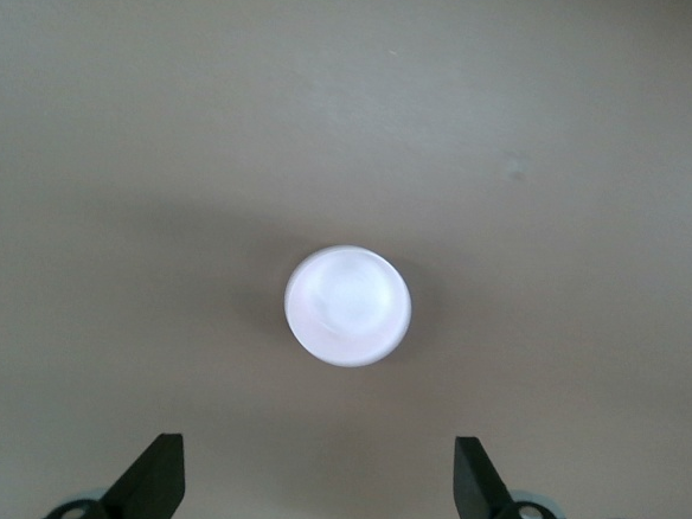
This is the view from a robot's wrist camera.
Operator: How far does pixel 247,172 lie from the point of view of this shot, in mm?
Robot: Estimated at 463 mm.
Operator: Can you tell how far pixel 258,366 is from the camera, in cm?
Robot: It's about 51.4 cm away.
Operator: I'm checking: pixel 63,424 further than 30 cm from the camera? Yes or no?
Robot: Yes.
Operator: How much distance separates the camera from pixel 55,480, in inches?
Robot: Looks like 21.6 in.
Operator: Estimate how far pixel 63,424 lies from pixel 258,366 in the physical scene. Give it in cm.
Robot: roughly 24.5 cm
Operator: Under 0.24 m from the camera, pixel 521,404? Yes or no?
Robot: No.
